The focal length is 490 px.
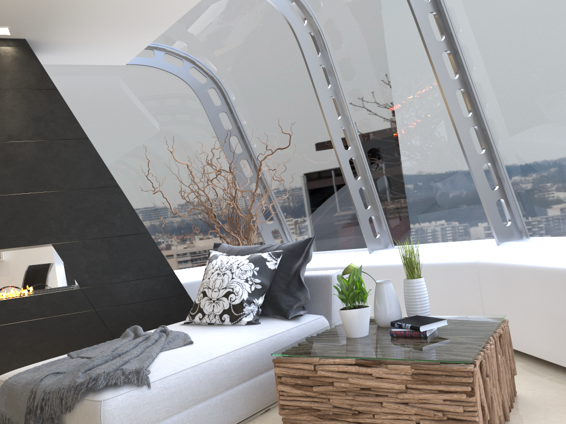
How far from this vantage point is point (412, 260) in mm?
2711

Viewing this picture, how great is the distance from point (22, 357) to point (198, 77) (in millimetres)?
3381

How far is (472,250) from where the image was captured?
12.4 ft

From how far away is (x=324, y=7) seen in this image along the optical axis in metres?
4.27

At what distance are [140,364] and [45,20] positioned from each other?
2936mm

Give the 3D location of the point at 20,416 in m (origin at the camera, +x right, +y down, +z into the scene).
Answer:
(-1.24, 0.96, 2.31)

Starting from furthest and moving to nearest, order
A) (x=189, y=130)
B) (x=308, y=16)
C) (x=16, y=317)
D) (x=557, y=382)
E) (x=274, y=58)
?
(x=189, y=130) → (x=274, y=58) → (x=308, y=16) → (x=16, y=317) → (x=557, y=382)

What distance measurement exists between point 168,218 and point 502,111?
3.47m

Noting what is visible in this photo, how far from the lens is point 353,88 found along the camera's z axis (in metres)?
4.44

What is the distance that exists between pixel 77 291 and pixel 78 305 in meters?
0.11

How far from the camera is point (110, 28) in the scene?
4.13 metres

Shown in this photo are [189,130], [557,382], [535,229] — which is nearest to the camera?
[557,382]

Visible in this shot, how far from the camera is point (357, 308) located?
8.43 feet

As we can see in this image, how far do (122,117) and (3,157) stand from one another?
1.51 m

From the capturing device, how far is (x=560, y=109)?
2979 millimetres

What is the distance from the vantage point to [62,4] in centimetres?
365

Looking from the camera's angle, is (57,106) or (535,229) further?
(57,106)

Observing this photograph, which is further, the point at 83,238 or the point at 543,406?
the point at 83,238

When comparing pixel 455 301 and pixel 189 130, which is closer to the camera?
pixel 455 301

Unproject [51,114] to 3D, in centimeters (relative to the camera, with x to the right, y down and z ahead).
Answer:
(-196, -83, 415)

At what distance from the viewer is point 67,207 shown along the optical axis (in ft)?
13.6

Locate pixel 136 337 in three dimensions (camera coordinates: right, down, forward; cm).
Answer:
(-89, 76, 297)

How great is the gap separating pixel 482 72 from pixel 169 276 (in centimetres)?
304
